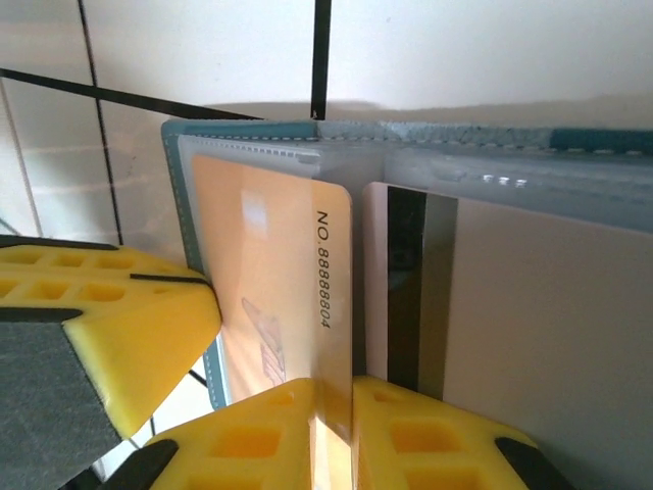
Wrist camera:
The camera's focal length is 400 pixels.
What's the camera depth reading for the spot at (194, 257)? ~12.1 cm
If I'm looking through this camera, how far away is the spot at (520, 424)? ~6.3 cm
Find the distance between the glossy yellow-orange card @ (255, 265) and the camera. ~9.4 cm
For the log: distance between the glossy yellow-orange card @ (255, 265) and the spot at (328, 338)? ~2.5 cm
